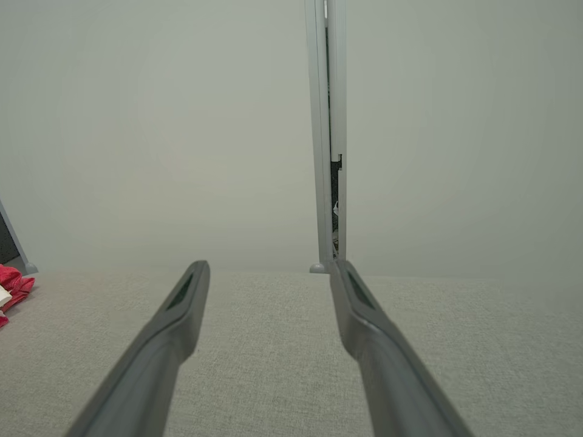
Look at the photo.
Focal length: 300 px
Question: Estimate the camera's range to pixel (430, 93). Give it in millimeters. Tell me briefly.
Answer: It's 597 mm away.

Question: I want to know how far pixel (317, 269) is from the camera. Give it in millimeters. Tell me briefly.
Answer: 739 mm from the camera.

Question: What is the depth value of pixel (109, 266)? Give it in millimeters. Tell me briefly.
Answer: It's 848 mm away.

Question: Farther one, pixel (4, 145) or pixel (461, 178)? Tell me briefly.
Answer: The more distant is pixel (4, 145).

Question: How far back from the lens is pixel (580, 376)? Give it in millimeters. Tell me briefly.
Answer: Around 247 mm.

